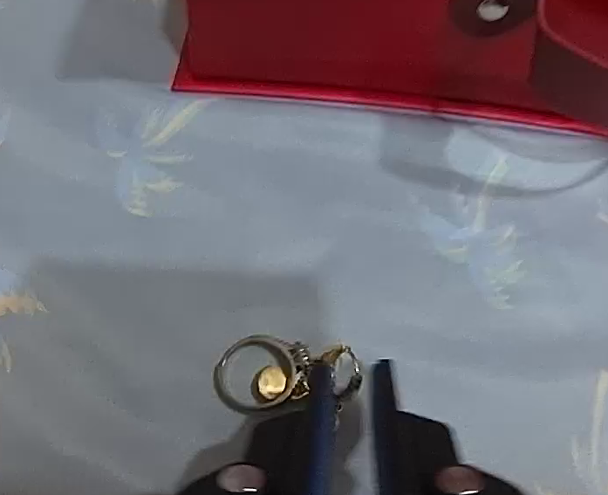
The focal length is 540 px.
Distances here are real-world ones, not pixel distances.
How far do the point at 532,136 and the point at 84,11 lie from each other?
0.615 ft

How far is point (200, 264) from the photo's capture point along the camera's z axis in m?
0.148

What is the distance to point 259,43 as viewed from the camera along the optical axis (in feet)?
0.544

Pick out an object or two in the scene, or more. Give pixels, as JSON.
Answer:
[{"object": "rings", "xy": [263, 383]}]

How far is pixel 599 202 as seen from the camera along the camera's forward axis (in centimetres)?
17.4

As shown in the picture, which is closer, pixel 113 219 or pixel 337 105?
pixel 113 219

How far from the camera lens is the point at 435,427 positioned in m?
0.098

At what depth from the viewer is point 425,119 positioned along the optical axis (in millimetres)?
182

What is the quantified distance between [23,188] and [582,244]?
185mm

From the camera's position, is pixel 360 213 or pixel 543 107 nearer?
pixel 360 213

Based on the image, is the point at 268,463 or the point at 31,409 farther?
the point at 31,409

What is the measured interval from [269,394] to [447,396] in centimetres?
4.7

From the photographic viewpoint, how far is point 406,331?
0.474 feet

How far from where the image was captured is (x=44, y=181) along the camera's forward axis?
156 mm

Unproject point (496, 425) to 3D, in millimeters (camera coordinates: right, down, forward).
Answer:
(52, 49, 133)

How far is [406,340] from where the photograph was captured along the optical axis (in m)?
0.143

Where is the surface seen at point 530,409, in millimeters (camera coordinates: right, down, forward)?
(63, 46, 136)

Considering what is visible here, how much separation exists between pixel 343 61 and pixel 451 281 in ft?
0.265
